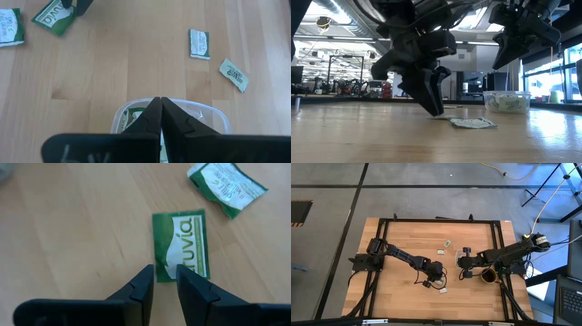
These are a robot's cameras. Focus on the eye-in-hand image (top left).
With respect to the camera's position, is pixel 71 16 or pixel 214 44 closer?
pixel 71 16

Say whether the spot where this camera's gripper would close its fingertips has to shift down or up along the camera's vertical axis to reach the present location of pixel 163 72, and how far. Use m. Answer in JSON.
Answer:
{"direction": "up", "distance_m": 0.033}

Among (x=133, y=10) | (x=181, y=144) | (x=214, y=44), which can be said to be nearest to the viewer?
(x=181, y=144)

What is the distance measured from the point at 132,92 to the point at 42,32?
0.477 feet

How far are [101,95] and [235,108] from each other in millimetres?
225

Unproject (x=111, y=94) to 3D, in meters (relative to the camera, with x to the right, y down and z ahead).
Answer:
(-0.047, 0.018, 0.205)

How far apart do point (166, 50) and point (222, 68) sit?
10.8 cm

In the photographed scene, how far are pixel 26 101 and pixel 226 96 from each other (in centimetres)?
29.5

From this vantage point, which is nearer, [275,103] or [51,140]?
[51,140]

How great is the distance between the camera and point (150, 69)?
0.228 meters

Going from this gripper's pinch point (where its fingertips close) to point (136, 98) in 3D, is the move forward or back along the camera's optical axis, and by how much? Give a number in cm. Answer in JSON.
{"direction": "forward", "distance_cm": 10.4}

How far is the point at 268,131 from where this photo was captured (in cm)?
26.4

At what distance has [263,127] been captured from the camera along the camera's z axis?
0.863 feet

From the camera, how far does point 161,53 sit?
0.780ft

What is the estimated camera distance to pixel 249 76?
27.8 cm

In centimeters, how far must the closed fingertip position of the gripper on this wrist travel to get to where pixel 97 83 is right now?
12.2

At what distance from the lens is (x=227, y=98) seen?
0.255 m

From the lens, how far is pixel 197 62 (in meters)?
0.253

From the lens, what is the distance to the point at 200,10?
27.6 centimetres

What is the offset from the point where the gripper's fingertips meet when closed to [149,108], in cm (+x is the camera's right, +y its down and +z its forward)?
(-0.8, -0.4, -2.8)

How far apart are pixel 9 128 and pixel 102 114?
0.336ft

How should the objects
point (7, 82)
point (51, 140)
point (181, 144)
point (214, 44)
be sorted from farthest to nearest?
point (214, 44) > point (7, 82) > point (181, 144) > point (51, 140)

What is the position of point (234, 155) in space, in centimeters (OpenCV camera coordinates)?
(2.2, 1.8, 3.6)

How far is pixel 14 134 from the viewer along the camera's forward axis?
0.547 feet

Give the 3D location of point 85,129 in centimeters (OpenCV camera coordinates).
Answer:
(-7.7, 6.1, 18.8)

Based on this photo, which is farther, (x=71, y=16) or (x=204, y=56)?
(x=204, y=56)

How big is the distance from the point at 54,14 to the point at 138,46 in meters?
0.124
